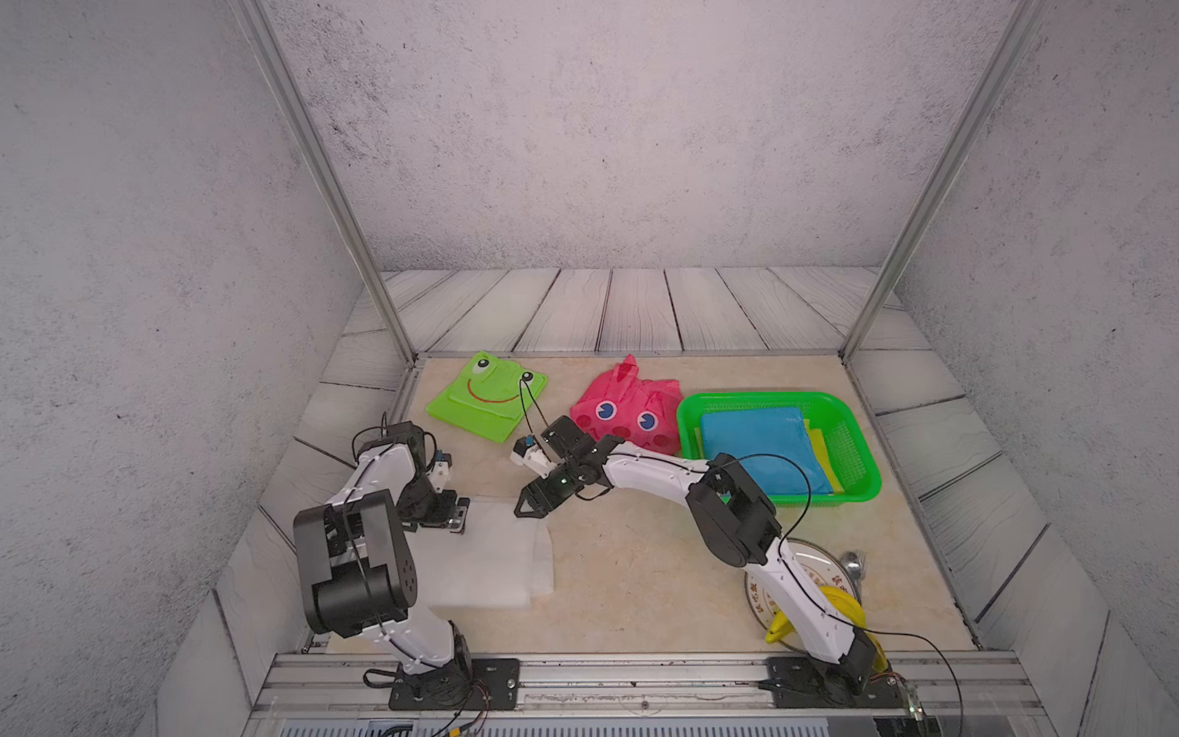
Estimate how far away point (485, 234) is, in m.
1.01
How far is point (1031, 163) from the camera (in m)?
0.73
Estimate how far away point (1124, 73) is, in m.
0.60
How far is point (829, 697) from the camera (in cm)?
71.3
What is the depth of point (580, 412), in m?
1.09
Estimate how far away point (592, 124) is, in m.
0.85
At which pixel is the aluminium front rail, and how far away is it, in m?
(563, 693), 0.739 m
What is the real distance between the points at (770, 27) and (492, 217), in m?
0.60
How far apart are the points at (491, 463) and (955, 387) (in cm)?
96.0
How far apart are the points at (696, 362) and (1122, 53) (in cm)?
84.5
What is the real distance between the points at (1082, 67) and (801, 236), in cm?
45.3
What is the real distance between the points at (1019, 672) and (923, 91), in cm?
99.1
